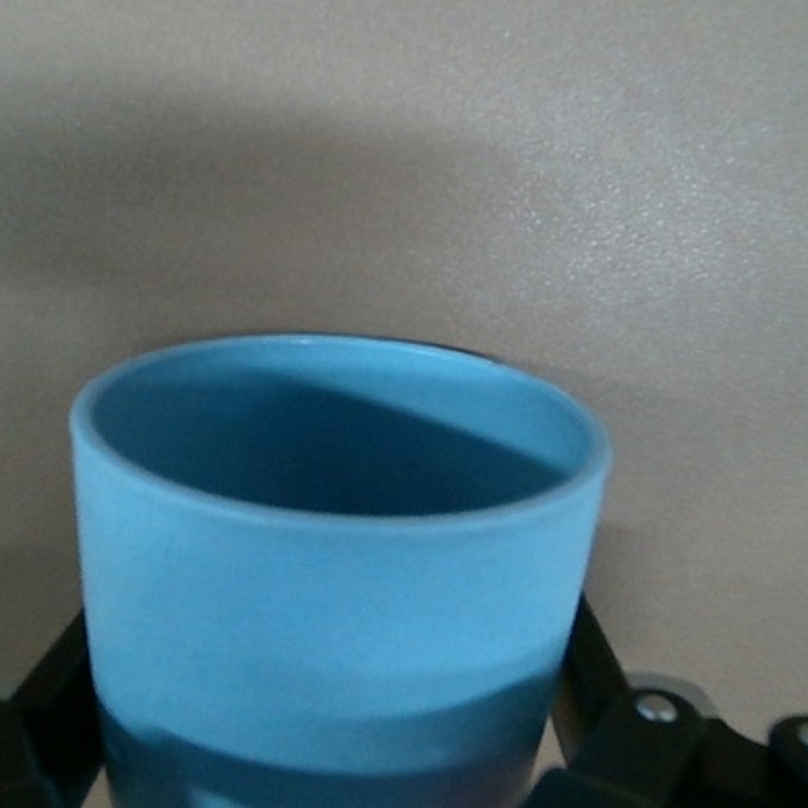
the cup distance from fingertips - 7.8 cm
